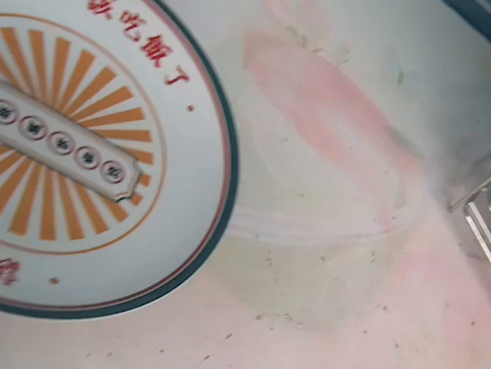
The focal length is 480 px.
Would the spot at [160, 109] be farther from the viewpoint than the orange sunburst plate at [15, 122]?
yes
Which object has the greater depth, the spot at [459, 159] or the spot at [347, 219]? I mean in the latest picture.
The spot at [459, 159] is farther.
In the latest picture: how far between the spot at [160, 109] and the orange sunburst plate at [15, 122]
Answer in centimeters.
Around 7.4 cm, point to point.
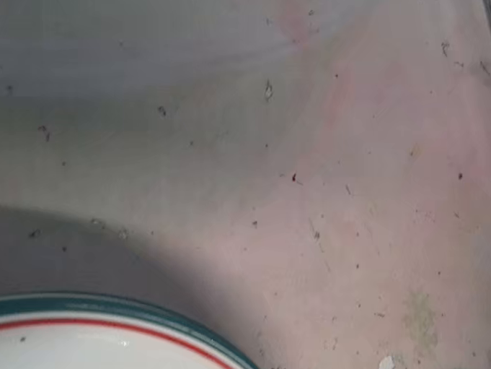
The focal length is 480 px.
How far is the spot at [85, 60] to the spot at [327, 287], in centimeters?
Around 13.1 cm, point to point.
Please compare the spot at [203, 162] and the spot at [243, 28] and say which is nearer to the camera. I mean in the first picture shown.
The spot at [203, 162] is the nearer one.
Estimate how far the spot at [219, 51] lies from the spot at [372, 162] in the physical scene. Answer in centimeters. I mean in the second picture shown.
Estimated: 8.6 cm.
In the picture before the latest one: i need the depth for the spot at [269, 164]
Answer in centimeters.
Roughly 32.5 cm from the viewpoint.
